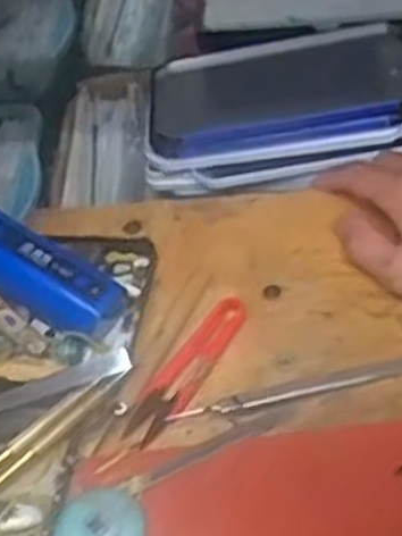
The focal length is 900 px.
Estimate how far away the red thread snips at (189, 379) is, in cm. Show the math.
Edge pixels: (243, 303), (122, 439)
True size ~ 10.3 cm
Apparent size = sqrt((243 - 122)**2 + (439 - 303)**2) = 182 px
Distance = focal length * true size / apparent size = 900 * 10.3 / 182 = 50.9 cm
